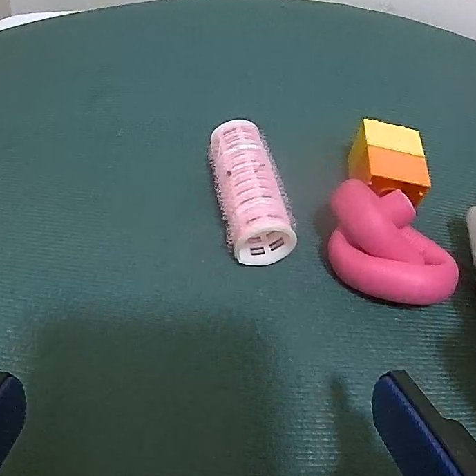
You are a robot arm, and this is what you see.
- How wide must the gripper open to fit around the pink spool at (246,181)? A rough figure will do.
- about 28 millimetres
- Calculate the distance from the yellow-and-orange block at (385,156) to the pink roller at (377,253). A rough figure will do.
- about 53 millimetres
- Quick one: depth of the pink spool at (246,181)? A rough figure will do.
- about 178 millimetres
